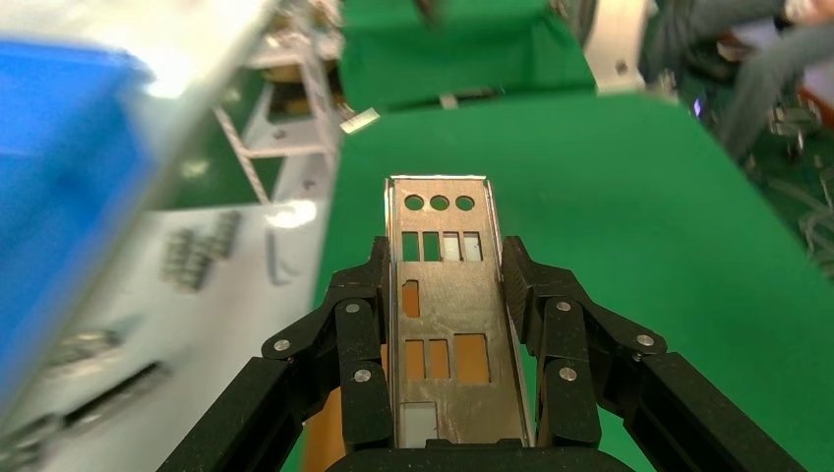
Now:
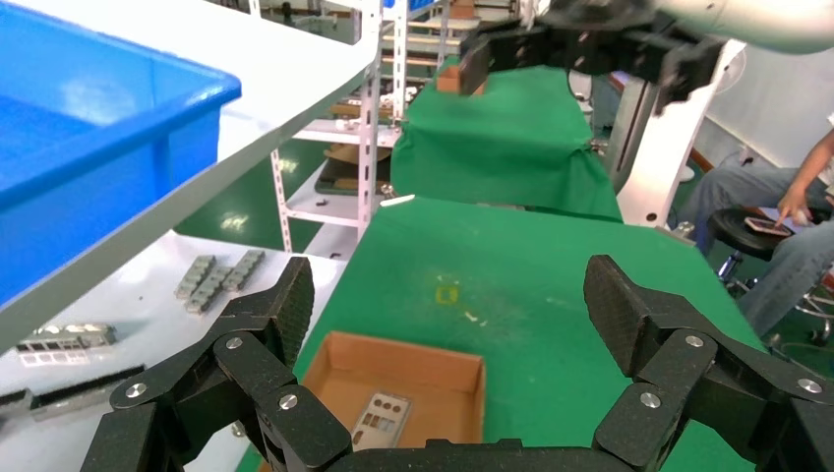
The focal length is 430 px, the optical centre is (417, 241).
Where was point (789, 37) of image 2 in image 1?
out of view
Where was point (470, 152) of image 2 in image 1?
[424, 42]
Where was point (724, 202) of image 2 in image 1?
[690, 31]
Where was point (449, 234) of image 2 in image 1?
[430, 144]
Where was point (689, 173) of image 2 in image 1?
[654, 7]
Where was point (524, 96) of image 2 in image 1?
out of view
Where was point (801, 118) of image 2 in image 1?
out of view
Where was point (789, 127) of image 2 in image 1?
out of view
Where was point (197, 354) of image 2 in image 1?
on the gripper
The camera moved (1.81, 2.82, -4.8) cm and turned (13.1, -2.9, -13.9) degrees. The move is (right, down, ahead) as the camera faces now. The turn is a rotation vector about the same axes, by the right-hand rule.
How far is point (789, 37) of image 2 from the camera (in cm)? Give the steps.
Match in image 1: out of view, so can't triangulate
Depth by eye: about 47.1 cm
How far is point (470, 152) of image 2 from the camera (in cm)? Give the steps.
Match in image 1: (424, 42)
Lens distortion: small
With the camera's turn undone = (424, 42) rotated by (-13.1, 2.9, 13.9) degrees = (477, 160)
Shift in y = 160 - 152 = 8 px, too small to triangulate
Depth by eye: about 132.3 cm
